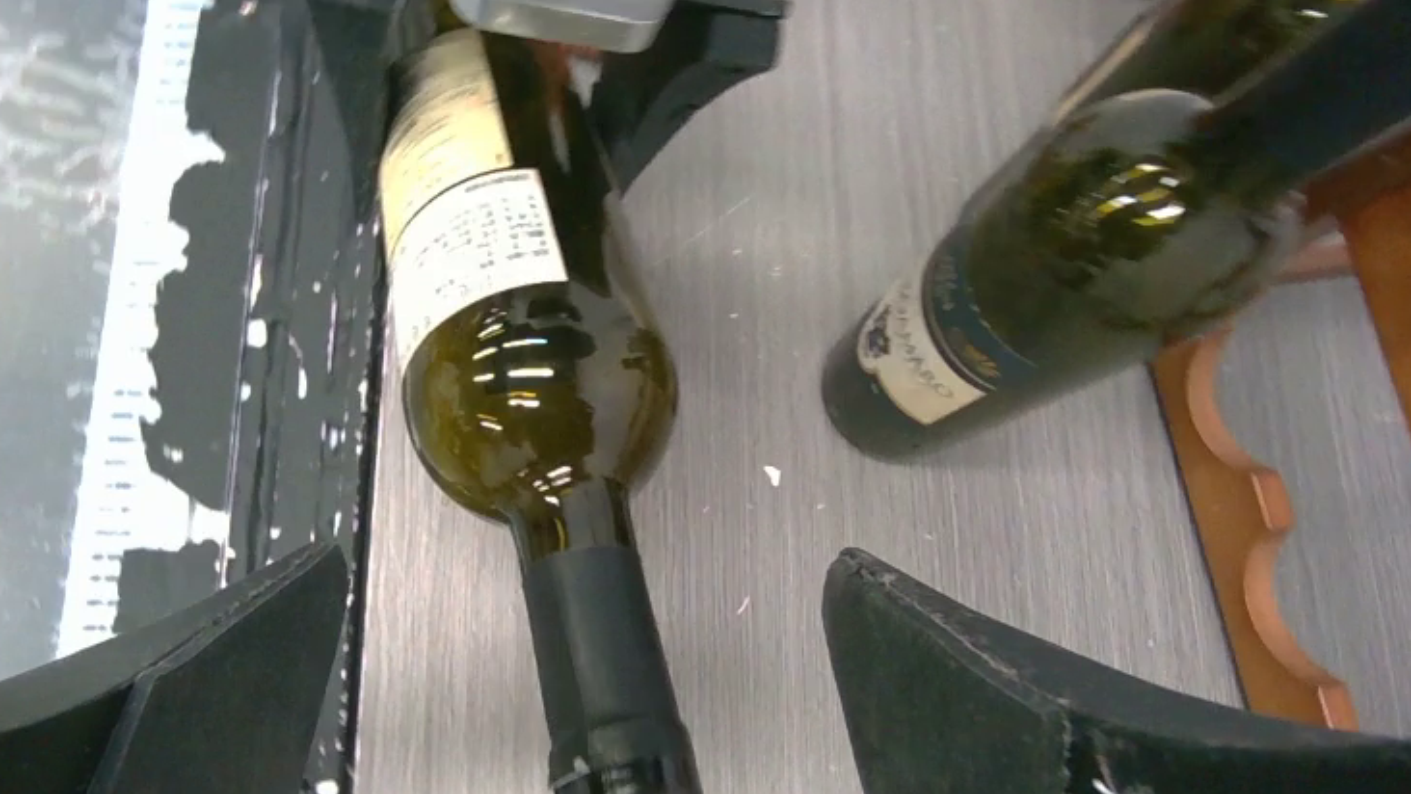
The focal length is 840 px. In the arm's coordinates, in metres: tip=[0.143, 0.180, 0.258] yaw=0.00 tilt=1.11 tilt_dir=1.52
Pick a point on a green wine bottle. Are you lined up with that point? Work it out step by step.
Green wine bottle: pixel (1207, 35)
Where the gripper would land, going straight down: (564, 581)
Gap right in the picture ≈ 0.212 m
Gap up in the picture ≈ 0.182 m
Picture right, in the arm's axes = (cos(yaw), sin(yaw)) = (cos(0.00), sin(0.00)) = (1.000, 0.000)
Picture up, in the arm's axes = (-sin(yaw), cos(yaw)) = (0.000, 1.000)
Move = gap right * picture right + gap up * picture up = 0.212 * (1.000, 0.000) + 0.182 * (0.000, 1.000) = (0.212, 0.182) m
New position = tip + move = (0.143, 0.180) + (0.212, 0.182) = (0.355, 0.362) m
Length of the move = sqrt(0.212^2 + 0.182^2) = 0.279 m
Lined up (within 0.02 m)? 0.279 >= 0.02, so no
